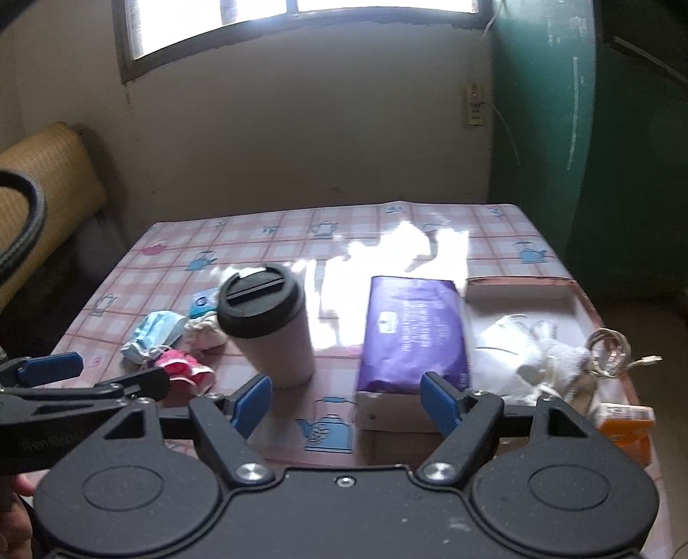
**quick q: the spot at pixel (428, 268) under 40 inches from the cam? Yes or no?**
Yes.

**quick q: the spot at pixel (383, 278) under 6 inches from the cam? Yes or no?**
No.

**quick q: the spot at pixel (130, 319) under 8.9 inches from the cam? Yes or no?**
No.

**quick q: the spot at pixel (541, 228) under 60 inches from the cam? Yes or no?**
Yes.

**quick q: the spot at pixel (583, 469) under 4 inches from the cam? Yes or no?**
Yes.

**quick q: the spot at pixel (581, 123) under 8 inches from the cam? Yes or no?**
No.

